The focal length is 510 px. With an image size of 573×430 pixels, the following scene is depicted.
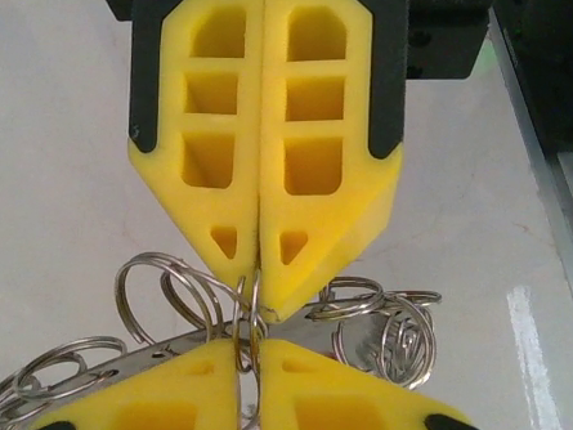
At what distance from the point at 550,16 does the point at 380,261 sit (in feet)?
0.672

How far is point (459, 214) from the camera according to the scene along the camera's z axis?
1.053ft

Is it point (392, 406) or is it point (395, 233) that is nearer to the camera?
point (392, 406)

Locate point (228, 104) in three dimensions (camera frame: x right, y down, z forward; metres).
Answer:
(-0.011, -0.021, 0.097)

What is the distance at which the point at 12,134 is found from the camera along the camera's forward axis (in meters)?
0.391

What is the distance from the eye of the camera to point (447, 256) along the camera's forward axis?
1.003 ft

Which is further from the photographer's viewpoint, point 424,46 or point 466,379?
point 466,379

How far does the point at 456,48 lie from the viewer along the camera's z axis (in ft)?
0.445

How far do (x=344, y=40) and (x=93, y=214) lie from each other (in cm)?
29.1

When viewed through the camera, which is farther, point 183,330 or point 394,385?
point 183,330

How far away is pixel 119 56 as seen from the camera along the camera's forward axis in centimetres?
43.4

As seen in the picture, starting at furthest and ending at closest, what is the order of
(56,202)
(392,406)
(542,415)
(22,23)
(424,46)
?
(22,23) > (56,202) > (542,415) > (424,46) > (392,406)

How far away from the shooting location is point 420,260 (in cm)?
30.6

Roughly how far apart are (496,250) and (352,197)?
0.803 ft

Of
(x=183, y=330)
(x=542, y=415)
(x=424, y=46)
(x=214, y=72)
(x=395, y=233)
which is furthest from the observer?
(x=395, y=233)

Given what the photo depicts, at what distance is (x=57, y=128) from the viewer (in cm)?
39.0

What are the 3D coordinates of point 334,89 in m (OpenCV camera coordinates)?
(0.009, -0.023, 0.091)

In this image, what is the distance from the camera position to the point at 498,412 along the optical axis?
0.853ft

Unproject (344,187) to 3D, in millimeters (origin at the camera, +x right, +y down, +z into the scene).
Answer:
(10, -5, 89)

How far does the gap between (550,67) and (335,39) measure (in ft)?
1.103

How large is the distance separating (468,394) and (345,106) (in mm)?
221

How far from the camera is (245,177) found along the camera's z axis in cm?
9.1
